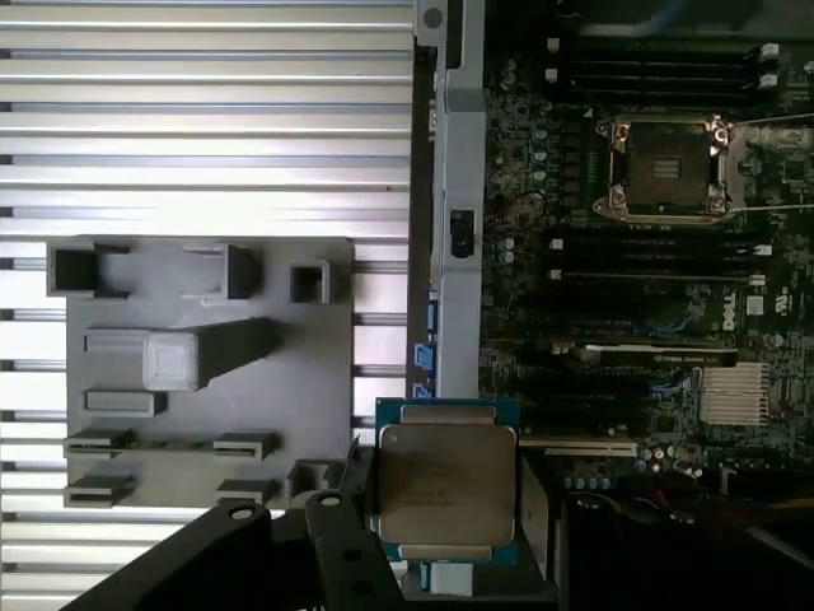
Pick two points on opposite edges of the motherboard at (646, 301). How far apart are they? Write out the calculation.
Physical size ≈ 30.6 cm
Endpoints: (646, 41), (646, 472)
Size in the image = 472 - 41 = 431 px
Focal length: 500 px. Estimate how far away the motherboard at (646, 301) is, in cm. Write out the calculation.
Depth = focal length * physical size / size in the image = 500 * 30.6 / 431 = 35.5 cm
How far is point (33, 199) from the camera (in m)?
0.38
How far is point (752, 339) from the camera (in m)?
0.36
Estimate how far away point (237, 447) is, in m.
0.36
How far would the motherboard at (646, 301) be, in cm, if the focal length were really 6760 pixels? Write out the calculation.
Depth = focal length * physical size / size in the image = 6760 * 30.6 / 431 = 479.9 cm
